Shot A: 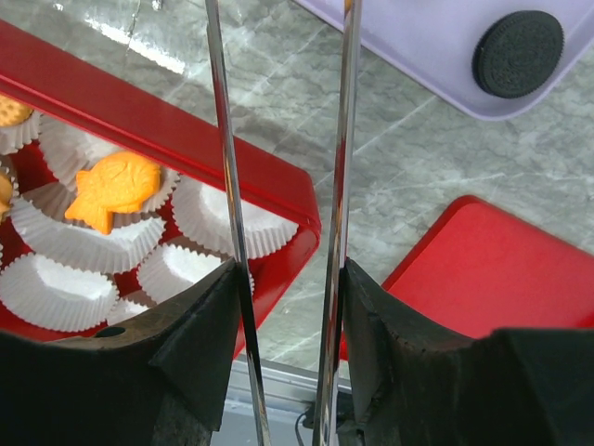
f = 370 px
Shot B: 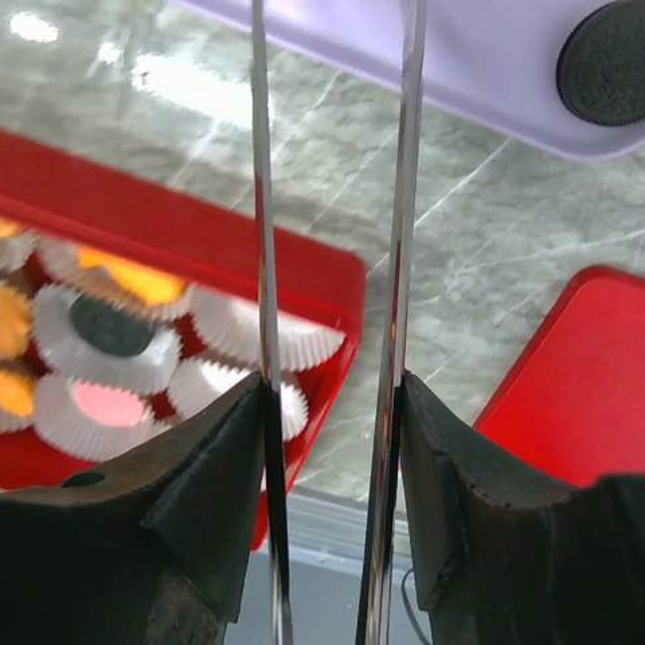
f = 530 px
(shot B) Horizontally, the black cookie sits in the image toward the right.
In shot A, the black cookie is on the right.
